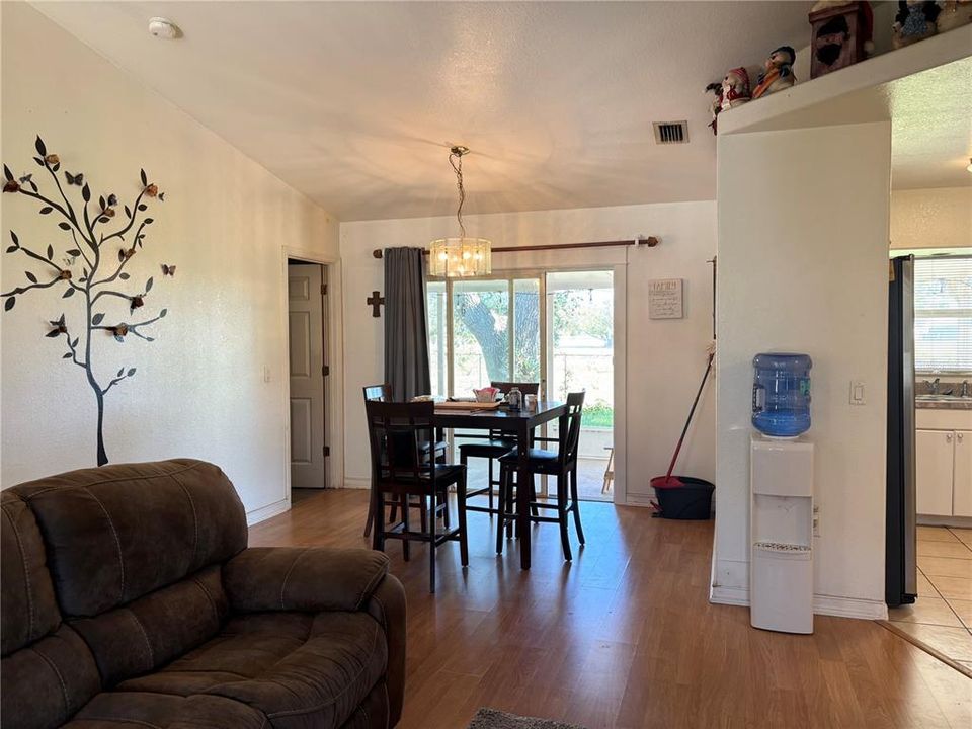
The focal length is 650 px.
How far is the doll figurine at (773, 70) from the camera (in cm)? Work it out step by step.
Edge pixels: (784, 45), (762, 97)
True size ≈ 25.4 cm
Size in the image = √((784 − 762)² + (97 − 45)²) = 56 px
Distance from the camera = focal length × true size / size in the image = 650 × 25.4 / 56 = 294.8 cm
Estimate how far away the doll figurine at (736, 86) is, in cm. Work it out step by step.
Edge pixels: (736, 68), (736, 107)
True size ≈ 19.0 cm
Size in the image = 107 − 68 = 39 px
Distance from the camera = focal length × true size / size in the image = 650 × 19.0 / 39 = 316.7 cm
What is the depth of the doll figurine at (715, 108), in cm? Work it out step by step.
Edge pixels: (715, 81), (715, 135)
True size ≈ 28.1 cm
Size in the image = 135 − 81 = 54 px
Distance from the camera = focal length × true size / size in the image = 650 × 28.1 / 54 = 338.2 cm
